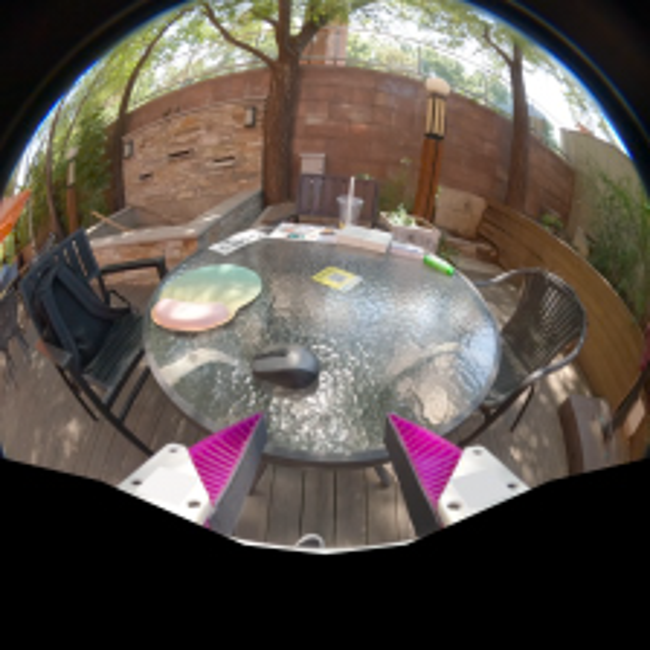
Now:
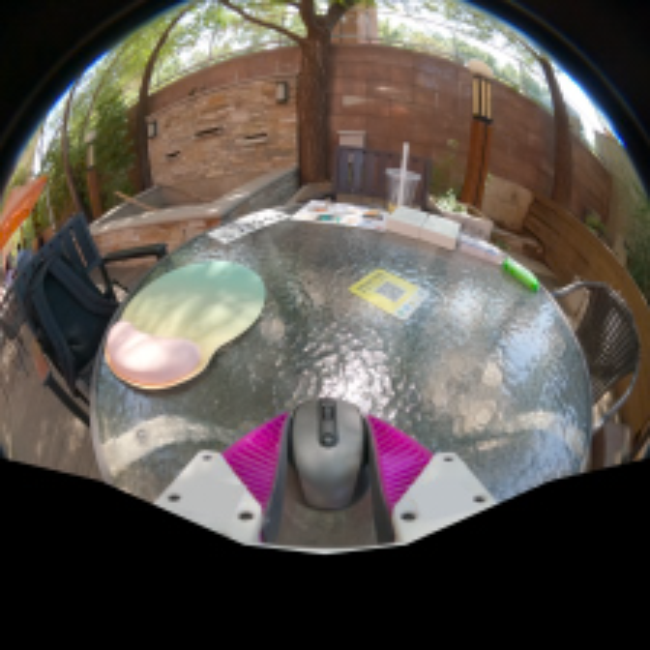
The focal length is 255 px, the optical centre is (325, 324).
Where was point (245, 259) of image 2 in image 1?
[242, 264]
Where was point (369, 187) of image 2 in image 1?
[327, 208]
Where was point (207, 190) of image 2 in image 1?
[177, 211]
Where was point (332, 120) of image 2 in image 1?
[295, 143]
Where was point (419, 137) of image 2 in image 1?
[375, 156]
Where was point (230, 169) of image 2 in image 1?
[199, 192]
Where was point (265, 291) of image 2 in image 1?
[261, 281]
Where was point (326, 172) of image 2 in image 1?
[288, 193]
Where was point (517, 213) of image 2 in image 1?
[471, 220]
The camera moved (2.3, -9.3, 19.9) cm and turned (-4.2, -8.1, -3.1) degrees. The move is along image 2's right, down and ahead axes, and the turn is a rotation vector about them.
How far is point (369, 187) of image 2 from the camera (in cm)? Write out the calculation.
Match in image 1: (327, 208)
Lens distortion: too large to triangulate
Estimated depth ≈ 111.9 cm
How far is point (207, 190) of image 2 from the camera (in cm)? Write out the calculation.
Match in image 1: (177, 211)
Lens distortion: too large to triangulate
Estimated depth ≈ 312.0 cm
